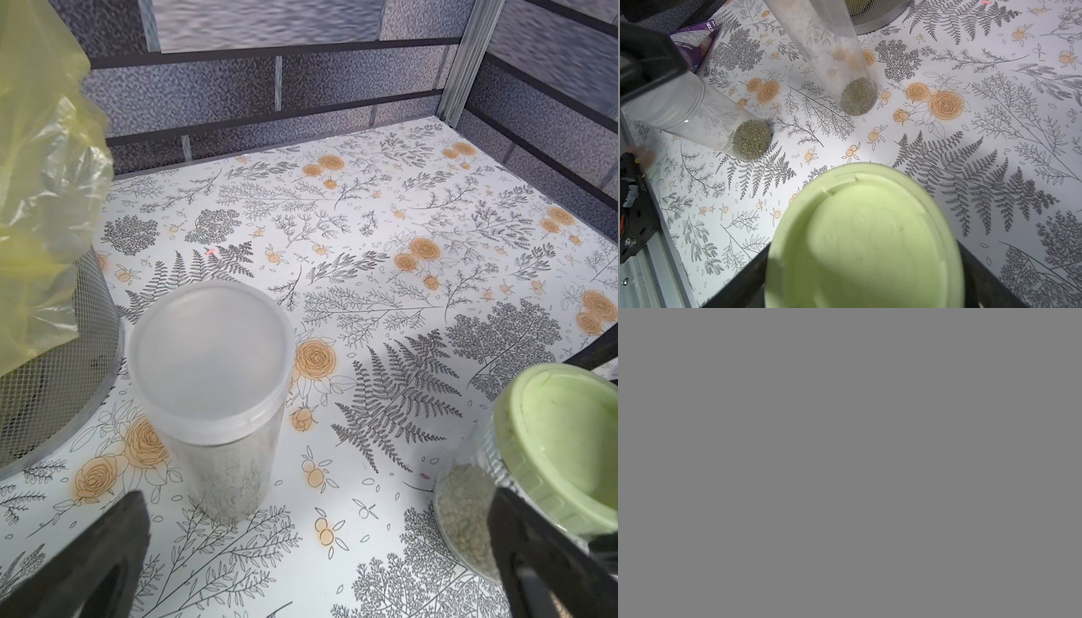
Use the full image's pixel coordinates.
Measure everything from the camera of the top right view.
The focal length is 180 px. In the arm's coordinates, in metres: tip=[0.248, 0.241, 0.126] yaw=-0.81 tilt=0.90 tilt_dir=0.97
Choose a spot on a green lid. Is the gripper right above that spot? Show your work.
Green lid: pixel (863, 234)
Spot straight below the gripper: (862, 249)
Error right in the image ≈ 0.007 m
Error up in the image ≈ 0.007 m
Image right, in the arm's axes = (cos(yaw), sin(yaw)) = (cos(-0.81), sin(-0.81)) = (0.689, -0.724)
Image up, in the arm's axes = (-sin(yaw), cos(yaw)) = (0.724, 0.689)
Move = error right · image right + error up · image up = 0.007 · (0.689, -0.724) + 0.007 · (0.724, 0.689) = (0.010, 0.000) m
New position = tip + move = (0.248, 0.241) + (0.010, 0.000) = (0.258, 0.241) m
Distance to move = √(0.010² + 0.000²) = 0.010 m
Lined up (within 0.02 m)? 0.010 < 0.02, so yes
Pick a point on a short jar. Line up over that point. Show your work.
Short jar: pixel (708, 115)
Spot straight below the gripper: (862, 249)
Error right in the image ≈ -0.181 m
Error up in the image ≈ 0.117 m
Image right, in the arm's axes = (cos(yaw), sin(yaw)) = (cos(-0.81), sin(-0.81)) = (0.689, -0.724)
Image up, in the arm's axes = (-sin(yaw), cos(yaw)) = (0.724, 0.689)
Move = error right · image right + error up · image up = -0.181 · (0.689, -0.724) + 0.117 · (0.724, 0.689) = (-0.040, 0.212) m
New position = tip + move = (0.248, 0.241) + (-0.040, 0.212) = (0.208, 0.453) m
Distance to move = √((-0.040)² + 0.212²) = 0.216 m
Lined up before the move (within 0.02 m)? 0.216 ≥ 0.02, so no
